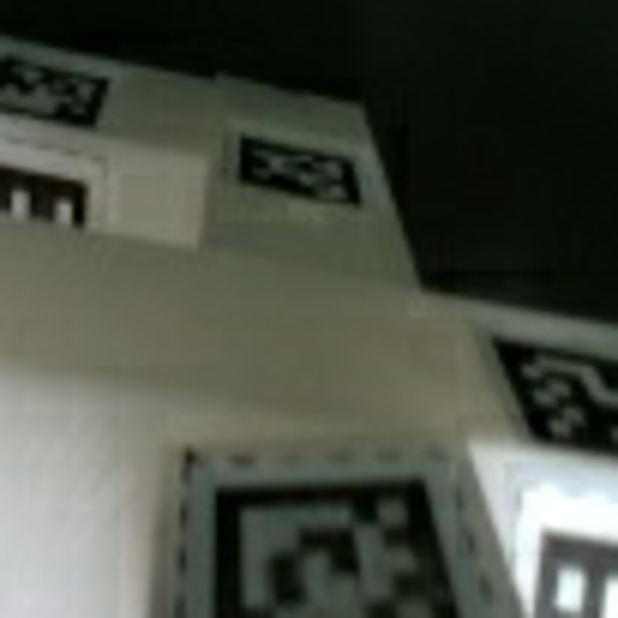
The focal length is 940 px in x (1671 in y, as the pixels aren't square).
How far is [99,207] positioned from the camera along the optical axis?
163 millimetres

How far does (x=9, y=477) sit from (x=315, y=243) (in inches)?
2.13

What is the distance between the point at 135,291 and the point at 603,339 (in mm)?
63

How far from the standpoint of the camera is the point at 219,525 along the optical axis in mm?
79

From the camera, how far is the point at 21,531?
97 mm

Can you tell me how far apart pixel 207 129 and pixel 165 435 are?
3.09 inches

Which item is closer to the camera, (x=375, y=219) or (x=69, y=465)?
(x=69, y=465)

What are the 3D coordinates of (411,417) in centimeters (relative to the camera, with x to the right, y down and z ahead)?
(1.1, 0.7, 10.3)

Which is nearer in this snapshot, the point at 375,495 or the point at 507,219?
the point at 375,495

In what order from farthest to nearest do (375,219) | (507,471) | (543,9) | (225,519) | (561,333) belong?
1. (543,9)
2. (375,219)
3. (561,333)
4. (507,471)
5. (225,519)

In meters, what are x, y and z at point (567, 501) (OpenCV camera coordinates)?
(0.027, 0.011, 0.102)

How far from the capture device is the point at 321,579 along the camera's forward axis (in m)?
0.075

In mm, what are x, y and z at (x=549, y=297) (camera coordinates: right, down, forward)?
(51, -2, 205)

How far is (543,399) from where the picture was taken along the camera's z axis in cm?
11.3

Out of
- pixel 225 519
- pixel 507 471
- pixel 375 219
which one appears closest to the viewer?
pixel 225 519

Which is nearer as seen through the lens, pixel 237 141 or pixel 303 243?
pixel 303 243

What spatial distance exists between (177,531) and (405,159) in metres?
0.127

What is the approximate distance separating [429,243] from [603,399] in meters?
0.088

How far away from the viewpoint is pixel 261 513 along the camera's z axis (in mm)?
80

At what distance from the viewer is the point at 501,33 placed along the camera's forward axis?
0.640ft

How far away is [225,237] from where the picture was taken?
0.436ft

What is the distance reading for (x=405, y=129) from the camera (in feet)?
0.647

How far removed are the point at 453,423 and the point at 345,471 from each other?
0.076 feet
